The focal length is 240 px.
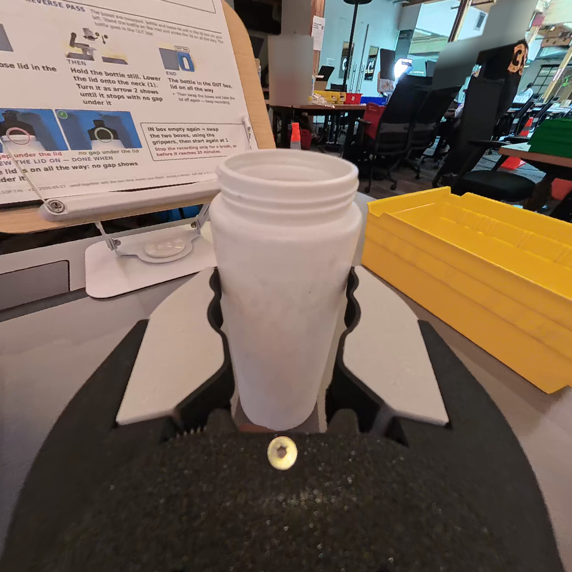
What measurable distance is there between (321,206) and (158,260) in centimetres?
36.3

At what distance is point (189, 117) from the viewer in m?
0.286

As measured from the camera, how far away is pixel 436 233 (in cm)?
46.4

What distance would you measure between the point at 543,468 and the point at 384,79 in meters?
4.232

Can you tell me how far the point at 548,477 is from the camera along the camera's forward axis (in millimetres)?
188

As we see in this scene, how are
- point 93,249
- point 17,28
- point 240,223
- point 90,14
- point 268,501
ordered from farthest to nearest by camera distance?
point 93,249 > point 90,14 > point 17,28 > point 240,223 > point 268,501

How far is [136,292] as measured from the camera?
1.083ft

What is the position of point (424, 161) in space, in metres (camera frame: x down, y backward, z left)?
(-2.139, -4.118, -2.374)

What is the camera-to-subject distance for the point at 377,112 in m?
2.414

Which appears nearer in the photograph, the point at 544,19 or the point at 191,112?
the point at 191,112

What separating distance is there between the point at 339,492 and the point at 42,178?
0.323 m

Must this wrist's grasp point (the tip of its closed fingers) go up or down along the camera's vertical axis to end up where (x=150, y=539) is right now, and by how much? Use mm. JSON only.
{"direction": "down", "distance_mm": 51}

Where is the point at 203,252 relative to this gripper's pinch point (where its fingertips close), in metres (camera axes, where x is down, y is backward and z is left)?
(-0.048, -0.267, 0.140)

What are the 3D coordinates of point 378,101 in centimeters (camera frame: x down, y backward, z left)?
(-227.1, -295.8, -114.4)

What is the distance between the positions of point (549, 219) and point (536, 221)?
13mm

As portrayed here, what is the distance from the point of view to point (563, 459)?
198 mm

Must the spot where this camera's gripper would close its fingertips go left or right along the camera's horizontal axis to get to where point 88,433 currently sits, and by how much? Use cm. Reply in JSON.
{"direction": "left", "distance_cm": 4.4}

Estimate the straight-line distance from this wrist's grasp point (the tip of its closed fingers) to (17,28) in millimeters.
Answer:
323

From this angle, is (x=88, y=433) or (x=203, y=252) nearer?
(x=88, y=433)

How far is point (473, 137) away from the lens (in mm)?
1597

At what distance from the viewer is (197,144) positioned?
292 millimetres

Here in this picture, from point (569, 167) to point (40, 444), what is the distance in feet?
6.042

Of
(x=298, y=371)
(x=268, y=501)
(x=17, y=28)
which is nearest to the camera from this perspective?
(x=268, y=501)

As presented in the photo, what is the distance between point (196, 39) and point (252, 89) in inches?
3.04

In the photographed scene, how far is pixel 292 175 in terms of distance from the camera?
0.385 ft

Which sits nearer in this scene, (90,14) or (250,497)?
(250,497)

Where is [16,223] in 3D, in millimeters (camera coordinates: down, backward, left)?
(-57, -218, 244)
